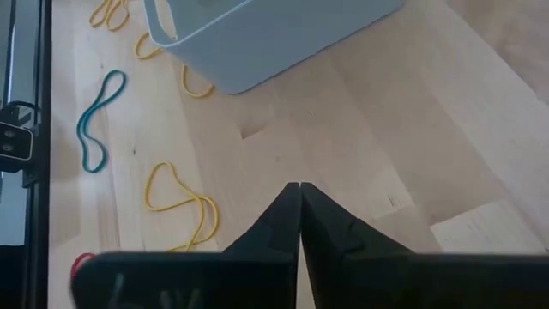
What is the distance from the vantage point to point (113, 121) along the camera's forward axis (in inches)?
11.82

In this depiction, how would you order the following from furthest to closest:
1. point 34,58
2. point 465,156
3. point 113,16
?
point 34,58 > point 113,16 > point 465,156

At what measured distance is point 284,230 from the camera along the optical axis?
0.223 ft

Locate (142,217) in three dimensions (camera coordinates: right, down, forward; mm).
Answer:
(-115, 57, 245)

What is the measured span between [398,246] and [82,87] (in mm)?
398

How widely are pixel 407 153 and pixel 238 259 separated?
176 millimetres

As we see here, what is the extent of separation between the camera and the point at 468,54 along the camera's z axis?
18.9cm

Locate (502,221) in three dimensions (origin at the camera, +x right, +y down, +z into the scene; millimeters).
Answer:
(129, 38, 154)

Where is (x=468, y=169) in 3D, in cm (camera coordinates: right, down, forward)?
(12.0, 1.0, 16.8)

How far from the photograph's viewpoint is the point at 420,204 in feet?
0.56

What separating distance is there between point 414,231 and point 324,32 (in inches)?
6.03

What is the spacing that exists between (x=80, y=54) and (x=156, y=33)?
0.25 metres

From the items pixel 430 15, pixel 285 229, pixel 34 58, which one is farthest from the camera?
pixel 34 58

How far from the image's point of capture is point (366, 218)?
0.592 ft

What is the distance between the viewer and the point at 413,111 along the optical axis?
191 mm

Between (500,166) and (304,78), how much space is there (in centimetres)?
14.6

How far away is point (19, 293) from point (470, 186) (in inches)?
15.38

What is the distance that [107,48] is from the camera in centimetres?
34.9

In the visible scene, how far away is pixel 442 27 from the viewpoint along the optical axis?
0.661 feet

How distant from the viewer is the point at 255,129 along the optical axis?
23.3 cm

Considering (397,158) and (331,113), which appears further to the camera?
(331,113)

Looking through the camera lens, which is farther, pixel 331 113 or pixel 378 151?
pixel 331 113
